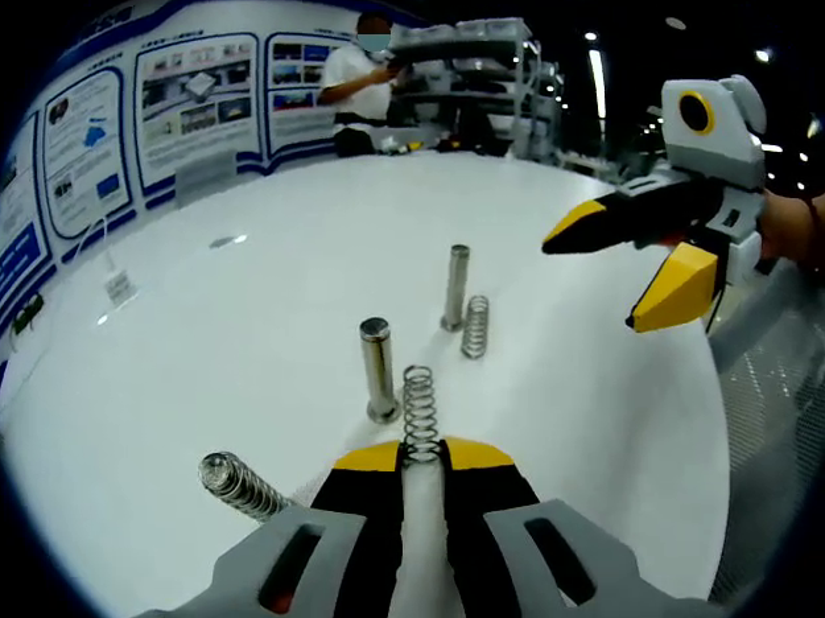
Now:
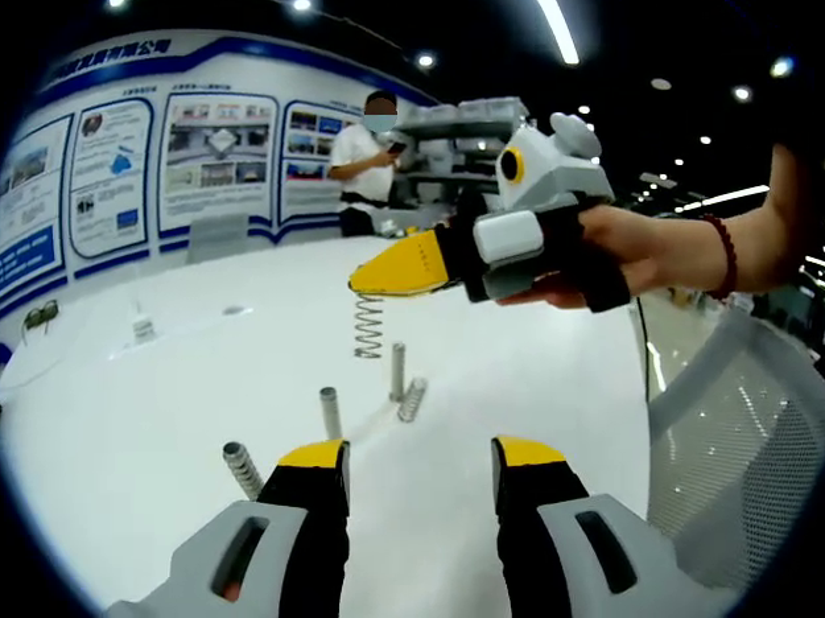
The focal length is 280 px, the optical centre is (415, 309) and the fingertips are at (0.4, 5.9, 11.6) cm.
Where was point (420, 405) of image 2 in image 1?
[487, 333]
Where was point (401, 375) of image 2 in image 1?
[461, 293]
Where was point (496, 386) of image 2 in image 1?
[568, 306]
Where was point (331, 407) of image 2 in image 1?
[378, 352]
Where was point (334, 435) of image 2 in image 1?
[382, 392]
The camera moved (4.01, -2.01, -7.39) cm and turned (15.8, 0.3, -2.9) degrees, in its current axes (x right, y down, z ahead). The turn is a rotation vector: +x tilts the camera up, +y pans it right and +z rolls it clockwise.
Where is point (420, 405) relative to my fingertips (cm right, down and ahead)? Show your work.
Match in image 1: (487, 333)
Lens distortion: small
Corrected for the turn = (487, 333) rotated by (-15.8, -0.3, 2.9) degrees = (487, 419)
Parallax in x = 487 - 420 = 67 px
Pixels from centre = 487 - 415 = 72 px
Depth = (focal length × move right - pixels from centre × move ahead) / parallax = (280 × 4.01 - 72 × (-7.39)) / 67 = (1122.8 - (-532.08)) / 67 = 1654.88 / 67 = 24.7 cm
Right of the camera ≈ 0.4 cm
Down from the camera ≈ 8.8 cm
From the fingertips = (right, down, depth) - fingertips = (0.4, 8.8, 24.7) - (0.4, 5.9, 11.6) = (0.0, 2.9, 13.1) cm
Would the fingertips close on that exact spot? no
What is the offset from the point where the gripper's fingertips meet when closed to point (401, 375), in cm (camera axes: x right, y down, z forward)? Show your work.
Match in image 1: (461, 293)
Lens distortion: small
Corrected for the turn = (461, 293) rotated by (-15.8, -0.3, 2.9) degrees = (459, 374)
Parallax in x = 459 - 401 = 58 px
Pixels from centre = 459 - 415 = 44 px
Depth = (focal length × move right - pixels from centre × move ahead) / parallax = (280 × 4.01 - 44 × (-7.39)) / 58 = (1122.8 - (-325.16)) / 58 = 1447.96 / 58 = 25.0 cm
Right of the camera ≈ -1.2 cm
Down from the camera ≈ 6.0 cm
From the fingertips = (right, down, depth) - fingertips = (-1.2, 6.0, 25.0) - (0.4, 5.9, 11.6) = (-1.6, 0.1, 13.4) cm
Would the fingertips close on that exact spot? no
